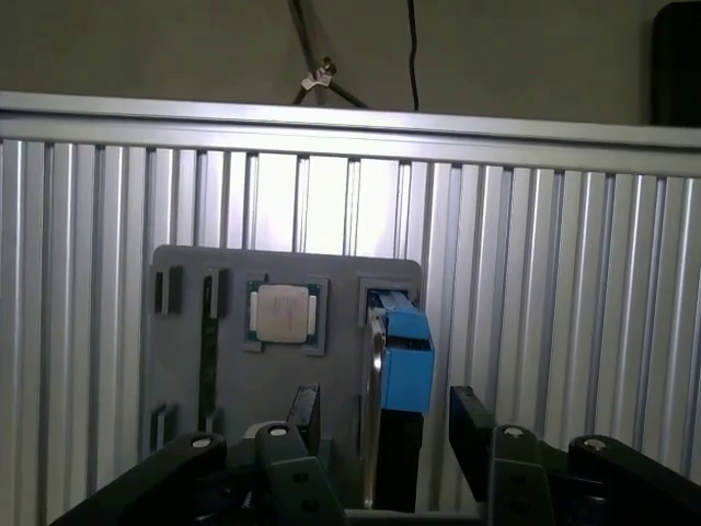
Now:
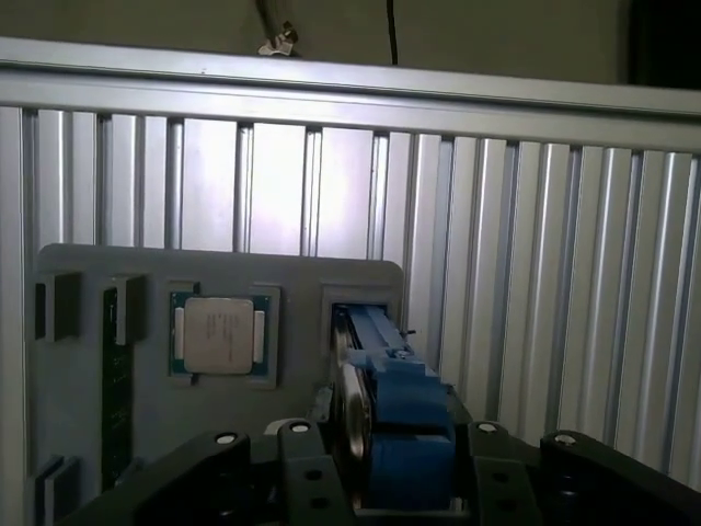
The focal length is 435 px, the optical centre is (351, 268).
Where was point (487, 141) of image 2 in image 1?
[488, 168]
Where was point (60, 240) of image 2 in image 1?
[167, 242]
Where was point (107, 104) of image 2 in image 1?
[204, 143]
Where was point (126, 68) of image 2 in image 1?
[218, 117]
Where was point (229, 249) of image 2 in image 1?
[289, 250]
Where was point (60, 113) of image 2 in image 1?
[171, 150]
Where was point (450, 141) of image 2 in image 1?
[459, 168]
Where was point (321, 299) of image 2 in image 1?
[359, 287]
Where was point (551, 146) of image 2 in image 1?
[539, 171]
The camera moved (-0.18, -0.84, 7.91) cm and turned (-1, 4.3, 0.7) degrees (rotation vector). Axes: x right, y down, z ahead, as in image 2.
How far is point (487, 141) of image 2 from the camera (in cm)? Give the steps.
Same point in image 1: (488, 168)
Lens distortion: small
Without the rotation = (488, 168) rotated by (1, -4.3, -0.7) degrees = (452, 161)
Disparity in x = 452 − 487 = -35 px
Pixels from centre = 452 − 351 = 101 px
Depth = (focal length × move right − pixels from centre × move ahead) ÷ disparity = (435 × (-0.18) − 101 × 7.91) ÷ (-35) = (-78.3 − 798.91) ÷ (-35) = -877.21 ÷ (-35) = 25.1 cm
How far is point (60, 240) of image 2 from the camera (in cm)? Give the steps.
Same point in image 1: (167, 242)
Lens distortion: small
Without the rotation = (167, 242) rotated by (1, -4.3, -0.7) degrees = (127, 236)
Disparity in x = 127 − 60 = 67 px
Pixels from centre = 127 − 351 = -224 px
Depth = (focal length × move right − pixels from centre × move ahead) ÷ disparity = (435 × (-0.18) − (-224) × 7.91) ÷ 67 = (-78.3 − (-1771.84)) ÷ 67 = 1693.54 ÷ 67 = 25.3 cm
